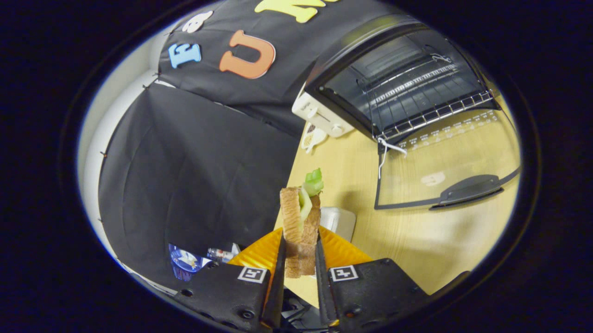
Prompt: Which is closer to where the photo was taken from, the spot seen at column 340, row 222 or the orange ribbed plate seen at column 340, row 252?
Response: the orange ribbed plate

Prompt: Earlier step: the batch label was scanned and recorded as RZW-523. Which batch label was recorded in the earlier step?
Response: RZW-523

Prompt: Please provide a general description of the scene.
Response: A wide-angle wrist view shows a two-fingered gripper above a light wooden table, with a toaster oven whose glass door is open. Dark fabric covers the surface behind the table, and colourful letters are attached to it. Bread with a green, leafy filling is also visible near the centre.

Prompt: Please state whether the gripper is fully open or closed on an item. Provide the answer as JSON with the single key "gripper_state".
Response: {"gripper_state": "closed on an item"}

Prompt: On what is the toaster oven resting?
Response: On the light wooden table

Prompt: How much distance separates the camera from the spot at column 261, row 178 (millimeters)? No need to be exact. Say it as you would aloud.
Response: eight hundred thirteen millimetres

